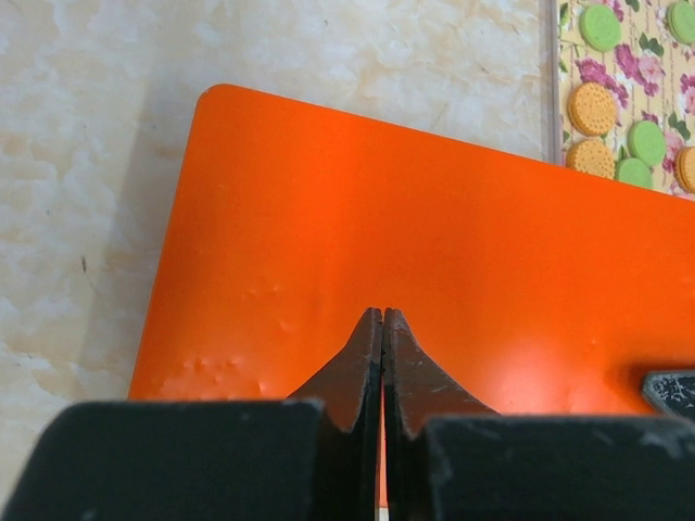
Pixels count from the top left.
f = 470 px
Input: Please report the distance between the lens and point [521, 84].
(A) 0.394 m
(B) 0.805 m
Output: A
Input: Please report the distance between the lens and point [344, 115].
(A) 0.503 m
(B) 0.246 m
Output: B
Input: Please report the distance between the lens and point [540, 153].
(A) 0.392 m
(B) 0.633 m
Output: A
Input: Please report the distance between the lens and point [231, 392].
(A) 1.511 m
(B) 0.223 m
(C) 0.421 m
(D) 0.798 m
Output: B
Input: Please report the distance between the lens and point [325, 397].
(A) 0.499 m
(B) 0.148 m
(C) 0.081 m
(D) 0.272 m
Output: C
